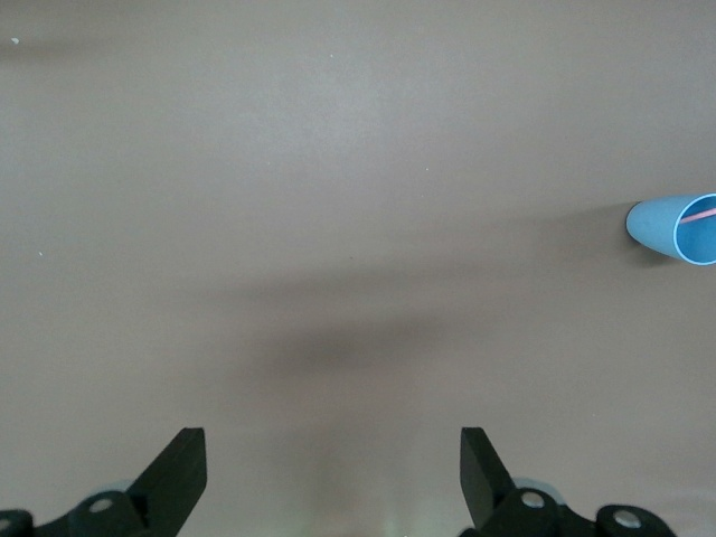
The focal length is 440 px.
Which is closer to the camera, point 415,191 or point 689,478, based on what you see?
point 415,191

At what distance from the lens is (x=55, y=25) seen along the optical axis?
479 mm

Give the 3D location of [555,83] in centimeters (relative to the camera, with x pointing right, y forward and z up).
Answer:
(23.2, 51.4, 22.7)

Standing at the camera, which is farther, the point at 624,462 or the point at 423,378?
the point at 624,462

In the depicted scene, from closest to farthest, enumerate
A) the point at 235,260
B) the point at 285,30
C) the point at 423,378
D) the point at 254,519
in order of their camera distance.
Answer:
the point at 285,30
the point at 235,260
the point at 423,378
the point at 254,519

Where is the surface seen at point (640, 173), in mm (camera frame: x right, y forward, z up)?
(353, 543, 126)

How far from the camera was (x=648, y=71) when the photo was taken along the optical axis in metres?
0.514

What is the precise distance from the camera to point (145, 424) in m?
0.593

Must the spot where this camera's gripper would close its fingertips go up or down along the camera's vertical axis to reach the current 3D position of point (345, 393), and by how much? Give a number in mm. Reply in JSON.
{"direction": "down", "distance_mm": 102}

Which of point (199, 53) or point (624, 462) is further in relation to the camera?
point (624, 462)

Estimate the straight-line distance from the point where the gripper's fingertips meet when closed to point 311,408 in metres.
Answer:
0.454

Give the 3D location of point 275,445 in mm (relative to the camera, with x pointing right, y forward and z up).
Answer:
(-120, 606, -242)

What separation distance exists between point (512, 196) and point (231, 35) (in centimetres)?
38.5

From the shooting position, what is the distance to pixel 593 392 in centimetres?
60.8

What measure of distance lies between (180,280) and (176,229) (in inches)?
2.54

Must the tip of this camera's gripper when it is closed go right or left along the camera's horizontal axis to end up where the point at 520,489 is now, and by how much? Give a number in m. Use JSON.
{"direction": "right", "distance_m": 0.051}

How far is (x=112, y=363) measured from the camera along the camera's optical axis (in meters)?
0.572

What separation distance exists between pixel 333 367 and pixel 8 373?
43.1 centimetres

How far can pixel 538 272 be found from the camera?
56.8cm

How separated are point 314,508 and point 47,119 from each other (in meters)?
0.620

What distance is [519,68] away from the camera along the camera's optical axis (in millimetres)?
508

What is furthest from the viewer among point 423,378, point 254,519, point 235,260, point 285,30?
point 254,519

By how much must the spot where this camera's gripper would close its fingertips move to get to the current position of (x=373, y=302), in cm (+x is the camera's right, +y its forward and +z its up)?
(2.6, 40.5, 2.4)

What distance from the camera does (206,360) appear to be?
0.576 meters

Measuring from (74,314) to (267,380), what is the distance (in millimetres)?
263

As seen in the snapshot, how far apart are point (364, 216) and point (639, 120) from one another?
14.09 inches

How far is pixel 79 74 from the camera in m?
0.492
